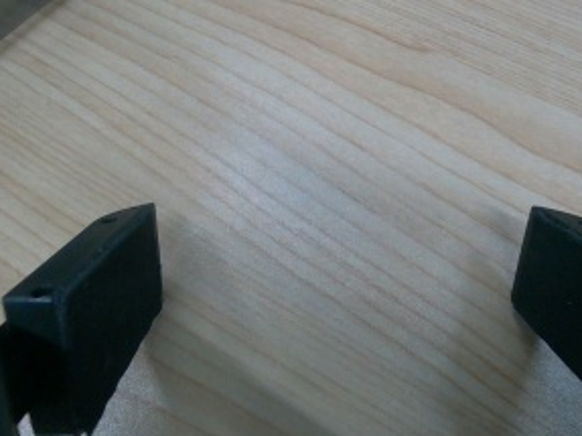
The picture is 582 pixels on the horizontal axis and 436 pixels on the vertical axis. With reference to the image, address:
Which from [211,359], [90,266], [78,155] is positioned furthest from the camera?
[78,155]

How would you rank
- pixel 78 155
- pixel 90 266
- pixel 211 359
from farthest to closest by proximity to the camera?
pixel 78 155
pixel 211 359
pixel 90 266

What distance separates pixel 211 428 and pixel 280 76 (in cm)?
9.6

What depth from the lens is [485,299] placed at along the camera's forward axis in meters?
0.100

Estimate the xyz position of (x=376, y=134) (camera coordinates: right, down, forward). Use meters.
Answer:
(0.023, -0.023, 0.121)

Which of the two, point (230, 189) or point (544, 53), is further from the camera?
point (544, 53)

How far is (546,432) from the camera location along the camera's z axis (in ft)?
0.289

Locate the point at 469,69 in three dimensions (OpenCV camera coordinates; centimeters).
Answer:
(5.4, -4.5, 13.2)

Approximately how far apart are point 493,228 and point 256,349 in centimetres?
6.4

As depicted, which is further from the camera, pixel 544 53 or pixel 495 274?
pixel 544 53

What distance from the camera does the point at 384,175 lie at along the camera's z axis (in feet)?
0.378

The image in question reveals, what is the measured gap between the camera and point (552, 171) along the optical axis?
0.115 metres

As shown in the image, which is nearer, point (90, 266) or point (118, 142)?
point (90, 266)

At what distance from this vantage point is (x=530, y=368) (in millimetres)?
94

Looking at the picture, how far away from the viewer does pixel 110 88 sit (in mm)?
130

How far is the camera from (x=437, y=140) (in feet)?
0.394

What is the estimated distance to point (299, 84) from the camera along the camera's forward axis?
13.0 centimetres

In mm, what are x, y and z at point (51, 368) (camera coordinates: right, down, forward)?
(-33, 21, 61)

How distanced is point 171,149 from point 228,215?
27 millimetres

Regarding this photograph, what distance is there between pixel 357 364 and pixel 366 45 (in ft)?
0.313

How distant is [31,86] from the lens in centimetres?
13.1

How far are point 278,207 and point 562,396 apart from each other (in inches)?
2.92
